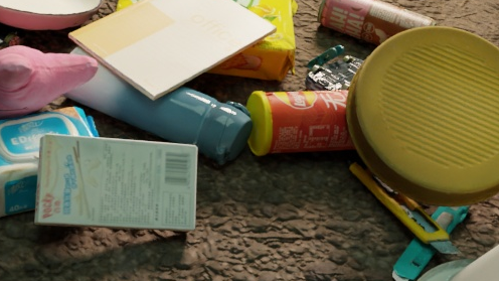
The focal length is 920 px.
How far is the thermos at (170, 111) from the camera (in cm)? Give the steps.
Edge pixels: (91, 78), (246, 146)
Physical size parallel to the image plane ≈ 18.9 cm
Apparent size = √((246 − 91)² + (146 − 78)²) = 169 px
Distance from the camera = focal length × physical size / apparent size = 920 × 18.9 / 169 = 102.9 cm
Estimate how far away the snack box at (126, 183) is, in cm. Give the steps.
Edge pixels: (38, 179), (196, 187)
Physical size parallel to the image plane ≈ 15.5 cm
Apparent size = √((196 − 38)² + (187 − 179)²) = 158 px
Distance from the camera = focal length × physical size / apparent size = 920 × 15.5 / 158 = 90.3 cm
